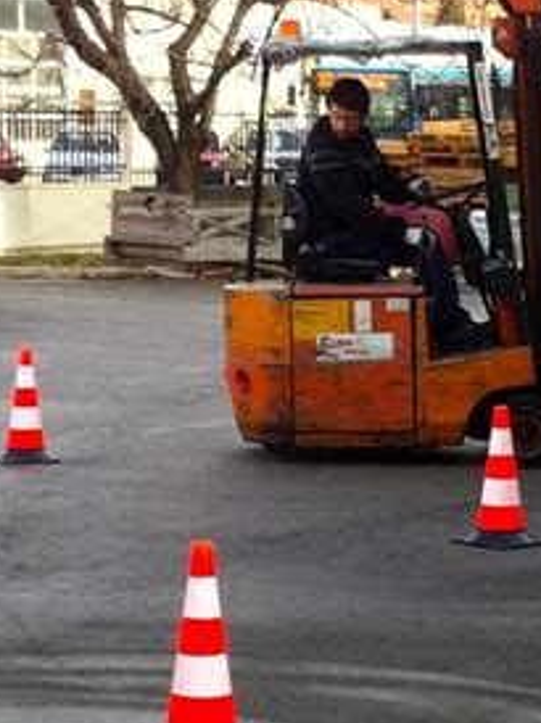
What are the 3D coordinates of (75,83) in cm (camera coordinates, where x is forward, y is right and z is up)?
(7476, -540, 770)

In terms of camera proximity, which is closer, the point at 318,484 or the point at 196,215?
the point at 318,484

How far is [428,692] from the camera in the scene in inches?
374

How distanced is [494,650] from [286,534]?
307cm

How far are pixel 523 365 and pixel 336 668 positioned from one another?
235 inches

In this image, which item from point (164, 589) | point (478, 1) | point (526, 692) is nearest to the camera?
point (526, 692)

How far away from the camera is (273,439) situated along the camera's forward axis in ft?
52.4

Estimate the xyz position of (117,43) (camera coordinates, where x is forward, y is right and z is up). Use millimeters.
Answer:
(37817, -2140, 4448)

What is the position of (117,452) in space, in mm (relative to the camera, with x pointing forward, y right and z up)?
(16493, -936, -557)

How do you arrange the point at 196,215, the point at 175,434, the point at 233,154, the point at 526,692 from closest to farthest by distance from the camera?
the point at 526,692 < the point at 175,434 < the point at 196,215 < the point at 233,154

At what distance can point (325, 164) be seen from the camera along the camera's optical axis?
15.4m

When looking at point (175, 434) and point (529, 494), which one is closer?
point (529, 494)

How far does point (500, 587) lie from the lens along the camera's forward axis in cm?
1176

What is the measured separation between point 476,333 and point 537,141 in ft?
3.88

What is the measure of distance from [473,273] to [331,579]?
4098mm

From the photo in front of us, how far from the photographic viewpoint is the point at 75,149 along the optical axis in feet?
135

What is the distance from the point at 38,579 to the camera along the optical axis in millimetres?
11926

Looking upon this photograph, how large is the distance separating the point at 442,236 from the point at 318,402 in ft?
3.97

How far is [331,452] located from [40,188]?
24.5 m

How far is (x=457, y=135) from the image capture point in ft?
118

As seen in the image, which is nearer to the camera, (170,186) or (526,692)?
(526,692)

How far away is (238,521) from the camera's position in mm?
13681

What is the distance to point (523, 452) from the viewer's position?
51.8 feet
